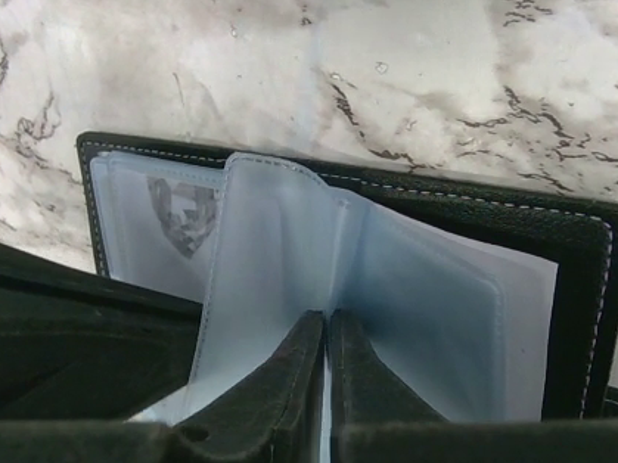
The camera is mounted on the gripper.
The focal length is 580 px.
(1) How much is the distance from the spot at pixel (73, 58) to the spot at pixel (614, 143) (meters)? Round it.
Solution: 0.15m
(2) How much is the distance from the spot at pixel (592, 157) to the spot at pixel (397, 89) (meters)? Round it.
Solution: 0.04m
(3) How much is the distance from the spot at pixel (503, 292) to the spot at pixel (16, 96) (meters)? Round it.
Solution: 0.18m
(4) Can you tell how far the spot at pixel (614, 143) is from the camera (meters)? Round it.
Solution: 0.10m
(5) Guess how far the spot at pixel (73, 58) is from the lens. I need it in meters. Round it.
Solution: 0.18m
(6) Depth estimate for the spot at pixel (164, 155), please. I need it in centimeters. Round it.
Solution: 16cm
